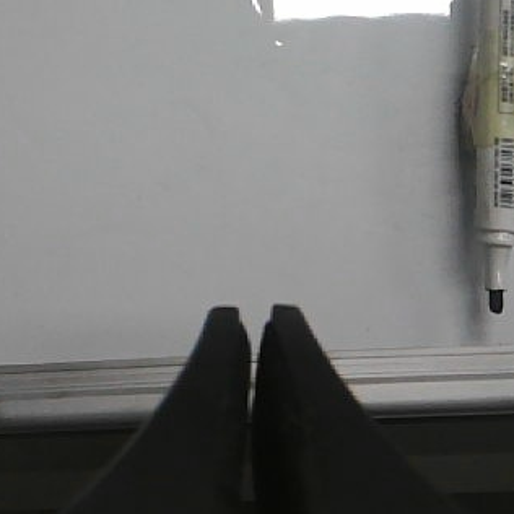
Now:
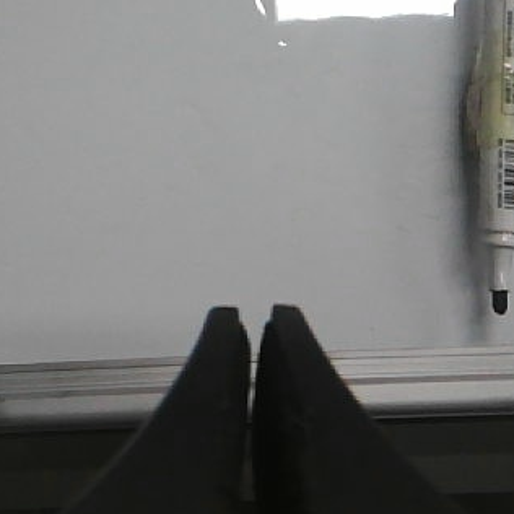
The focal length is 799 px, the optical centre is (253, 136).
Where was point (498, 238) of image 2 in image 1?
[495, 237]
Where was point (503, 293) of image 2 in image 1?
[499, 292]
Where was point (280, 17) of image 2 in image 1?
[277, 16]
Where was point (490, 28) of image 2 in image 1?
[486, 27]
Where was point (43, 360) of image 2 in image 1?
[40, 361]
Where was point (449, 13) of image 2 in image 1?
[446, 13]
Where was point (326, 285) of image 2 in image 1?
[323, 285]
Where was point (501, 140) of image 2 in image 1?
[497, 139]
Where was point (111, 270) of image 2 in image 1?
[108, 271]
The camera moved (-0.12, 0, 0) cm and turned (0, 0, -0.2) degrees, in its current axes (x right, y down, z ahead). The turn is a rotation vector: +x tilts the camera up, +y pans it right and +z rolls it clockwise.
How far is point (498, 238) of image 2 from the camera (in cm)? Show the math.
Match in image 1: (495, 237)
Lens distortion: small
With the camera's turn undone = (495, 237) rotated by (0, 0, 0.2) degrees = (495, 238)
Parallax in x = 495 - 498 = -3 px, too small to triangulate
Depth by eye: about 26.8 cm
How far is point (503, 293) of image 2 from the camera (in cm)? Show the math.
Match in image 1: (499, 292)
Lens distortion: small
With the camera's turn undone = (499, 292) rotated by (0, 0, 0.2) degrees = (498, 293)
Parallax in x = 498 - 503 = -5 px, too small to triangulate
Depth by eye: about 26.8 cm
